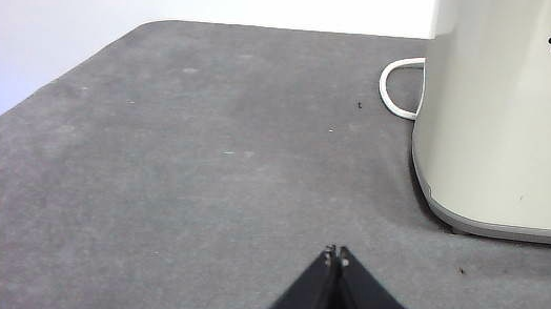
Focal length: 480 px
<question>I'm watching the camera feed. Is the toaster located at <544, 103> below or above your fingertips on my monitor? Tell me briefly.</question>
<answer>In the picture, the toaster located at <544, 103> is above the fingertips.</answer>
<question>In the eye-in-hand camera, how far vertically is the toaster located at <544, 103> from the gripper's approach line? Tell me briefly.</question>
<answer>A correction of 0.4 inches up.</answer>
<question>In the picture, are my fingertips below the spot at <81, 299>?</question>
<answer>No.</answer>
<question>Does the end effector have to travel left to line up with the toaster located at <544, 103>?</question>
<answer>no</answer>
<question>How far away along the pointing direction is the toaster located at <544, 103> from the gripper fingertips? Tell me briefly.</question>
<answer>The toaster located at <544, 103> is 5.8 inches ahead.</answer>
